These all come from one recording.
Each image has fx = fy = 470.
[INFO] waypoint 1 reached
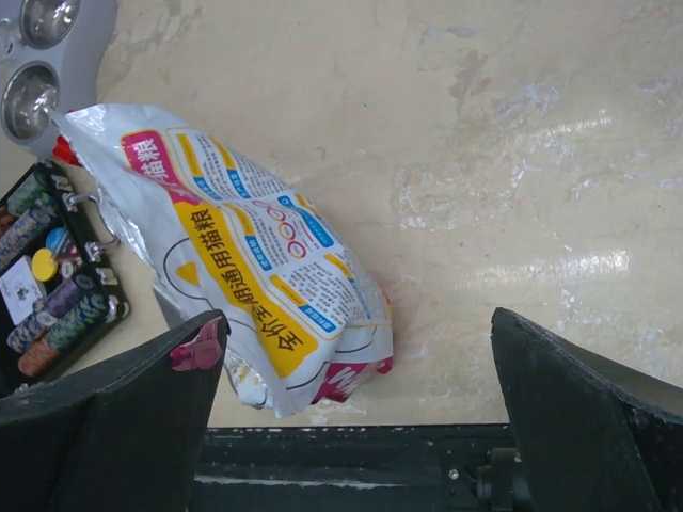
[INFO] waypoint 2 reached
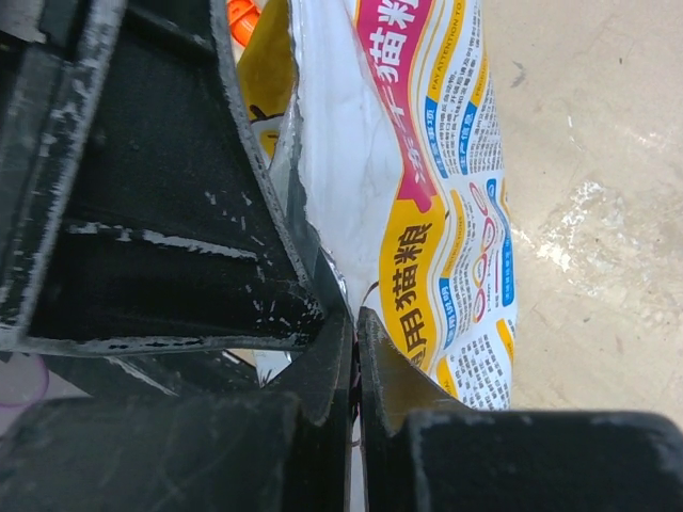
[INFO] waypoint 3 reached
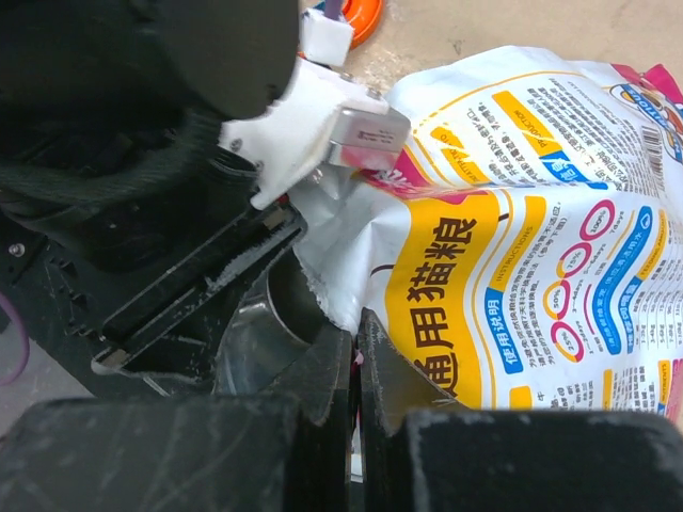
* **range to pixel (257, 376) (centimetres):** 22
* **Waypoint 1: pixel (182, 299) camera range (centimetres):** 31
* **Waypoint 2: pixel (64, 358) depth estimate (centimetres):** 47
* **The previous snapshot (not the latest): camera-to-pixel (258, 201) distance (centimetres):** 11
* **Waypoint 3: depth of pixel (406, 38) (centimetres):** 42
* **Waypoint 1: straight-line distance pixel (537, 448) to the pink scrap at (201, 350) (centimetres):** 9
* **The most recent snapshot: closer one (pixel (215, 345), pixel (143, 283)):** pixel (143, 283)
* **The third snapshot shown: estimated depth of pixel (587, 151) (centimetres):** 18
